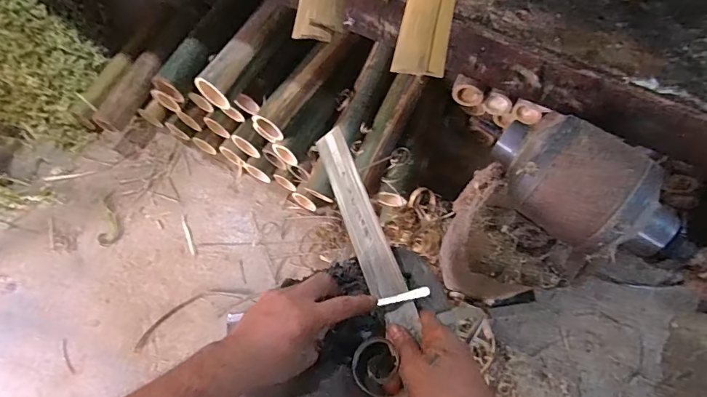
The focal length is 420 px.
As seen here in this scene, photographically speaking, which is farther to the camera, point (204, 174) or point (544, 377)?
point (204, 174)

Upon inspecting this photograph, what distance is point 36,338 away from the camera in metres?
0.909

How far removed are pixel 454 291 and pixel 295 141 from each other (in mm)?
459

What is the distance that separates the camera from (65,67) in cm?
104.5

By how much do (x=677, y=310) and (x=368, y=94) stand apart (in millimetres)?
806

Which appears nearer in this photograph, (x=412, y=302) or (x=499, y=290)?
(x=412, y=302)

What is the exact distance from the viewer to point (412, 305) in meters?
0.427

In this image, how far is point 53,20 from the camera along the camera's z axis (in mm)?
1057

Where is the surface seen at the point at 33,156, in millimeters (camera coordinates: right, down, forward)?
(-797, -104, 1049)

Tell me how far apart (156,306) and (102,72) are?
2.034 ft

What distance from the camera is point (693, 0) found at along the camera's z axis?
608mm

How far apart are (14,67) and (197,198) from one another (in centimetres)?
53.9

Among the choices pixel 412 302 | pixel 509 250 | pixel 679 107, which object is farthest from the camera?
pixel 509 250

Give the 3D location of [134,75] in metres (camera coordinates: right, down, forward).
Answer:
(-0.521, -0.294, 1.003)

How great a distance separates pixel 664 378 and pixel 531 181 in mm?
675

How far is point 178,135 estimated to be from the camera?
1.101 metres

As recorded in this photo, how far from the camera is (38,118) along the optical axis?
1.057 m

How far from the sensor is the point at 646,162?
50.5cm

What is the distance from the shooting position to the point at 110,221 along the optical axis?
3.316 ft

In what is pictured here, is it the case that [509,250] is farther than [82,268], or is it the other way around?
[82,268]

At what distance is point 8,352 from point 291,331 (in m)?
0.881

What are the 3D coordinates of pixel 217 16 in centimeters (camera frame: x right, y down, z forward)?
(-30.4, -40.6, 93.6)

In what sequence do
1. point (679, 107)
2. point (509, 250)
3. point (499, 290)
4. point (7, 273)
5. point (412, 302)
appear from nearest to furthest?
point (412, 302), point (679, 107), point (509, 250), point (499, 290), point (7, 273)
